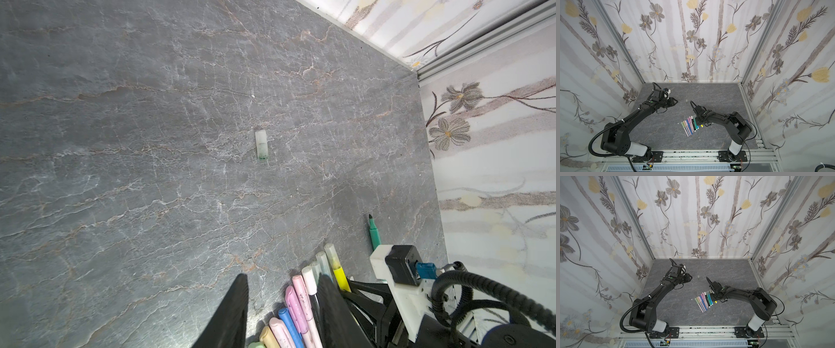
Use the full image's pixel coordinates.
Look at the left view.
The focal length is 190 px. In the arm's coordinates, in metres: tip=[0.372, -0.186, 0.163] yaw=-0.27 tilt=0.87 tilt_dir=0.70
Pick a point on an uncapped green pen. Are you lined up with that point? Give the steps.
Uncapped green pen: at (374, 232)
Where the gripper would land, going straight down: (282, 284)
Error right in the picture ≈ 0.301 m
Error up in the picture ≈ 0.003 m
Picture right, in the arm's axes = (cos(yaw), sin(yaw)) = (cos(-0.27), sin(-0.27)) = (0.964, -0.267)
Picture up, in the arm's axes = (-sin(yaw), cos(yaw)) = (0.267, 0.964)
Move = error right * picture right + error up * picture up = 0.301 * (0.964, -0.267) + 0.003 * (0.267, 0.964) = (0.291, -0.077) m
New position = tip + move = (0.372, -0.186) + (0.291, -0.077) = (0.663, -0.263) m
Length of the move = sqrt(0.291^2 + (-0.077)^2) = 0.301 m
Lined up (within 0.02 m)? 0.301 >= 0.02, so no
